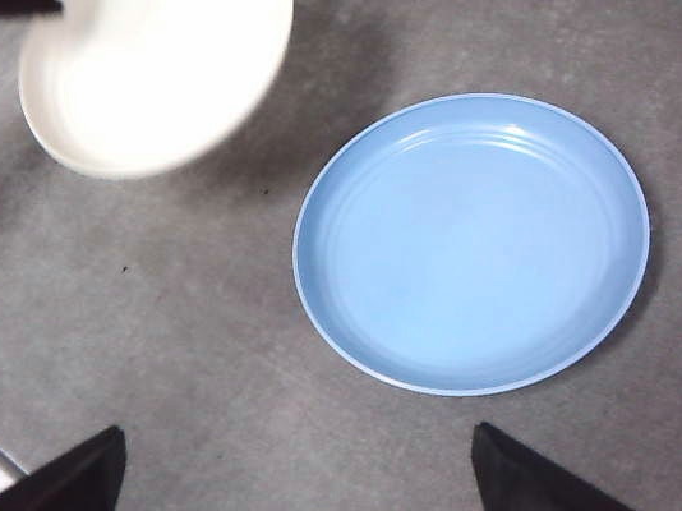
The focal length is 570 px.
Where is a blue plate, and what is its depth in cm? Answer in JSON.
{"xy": [471, 236], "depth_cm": 35.7}
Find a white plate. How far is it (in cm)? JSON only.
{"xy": [133, 86], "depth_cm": 38.3}
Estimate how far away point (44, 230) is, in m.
0.477
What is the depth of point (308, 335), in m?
0.370
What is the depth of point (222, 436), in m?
0.359
